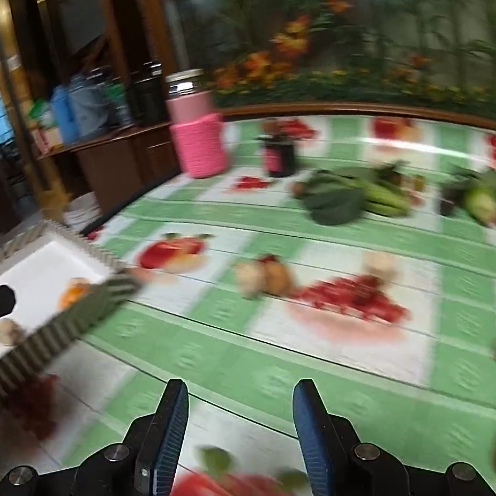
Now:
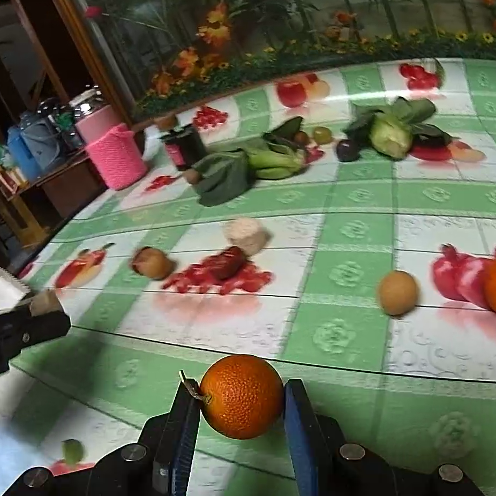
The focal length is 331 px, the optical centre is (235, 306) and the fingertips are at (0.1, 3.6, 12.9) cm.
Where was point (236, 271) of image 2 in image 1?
[371, 299]
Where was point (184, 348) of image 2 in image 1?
[338, 366]
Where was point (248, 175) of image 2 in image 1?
[360, 205]
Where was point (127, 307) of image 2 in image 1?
[253, 310]
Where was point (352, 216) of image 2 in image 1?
[462, 272]
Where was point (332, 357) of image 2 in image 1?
[467, 392]
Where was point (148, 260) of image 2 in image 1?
[274, 266]
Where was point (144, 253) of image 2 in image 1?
[271, 258]
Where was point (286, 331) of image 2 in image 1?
[431, 365]
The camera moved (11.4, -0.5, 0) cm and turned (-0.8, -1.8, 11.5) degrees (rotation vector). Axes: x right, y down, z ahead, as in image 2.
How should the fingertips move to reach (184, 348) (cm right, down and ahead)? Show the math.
In image 1: (338, 366)
Lens distortion: small
Corrected for the turn = (338, 366) rotated by (0.8, 1.8, -11.5) degrees = (359, 339)
Shift in x = 359 - 184 = 175 px
Pixels from centre = 359 - 235 = 124 px
Depth = (focal length * move right - pixels from centre * move ahead) / shift = (331 * 11.4 - 124 * 0) / 175 = (3773.4 - 0) / 175 = 3773.4 / 175 = 21.6 cm
Right of the camera = (x - centre x) * depth / focal length = (184 - 235) * 21.6 / 331 = -3.3 cm
Down from the camera = (y - centre y) * depth / focal length = (348 - 306) * 21.6 / 331 = 2.7 cm
Offset = (right, down, depth) - fingertips = (-3.3, 2.7, 21.6) - (0.1, 3.6, 12.9) = (-3.4, -0.9, 8.7) cm
Between the fingers? no
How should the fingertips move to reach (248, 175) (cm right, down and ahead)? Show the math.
In image 1: (360, 205)
Lens distortion: too large to triangulate
Depth by eye: about 33.1 cm
Right of the camera: about 1.4 cm
Down from the camera: about -13.9 cm
Offset = (right, down, depth) - fingertips = (1.4, -13.9, 33.1) - (0.1, 3.6, 12.9) = (1.3, -17.5, 20.2) cm
Between the fingers? no
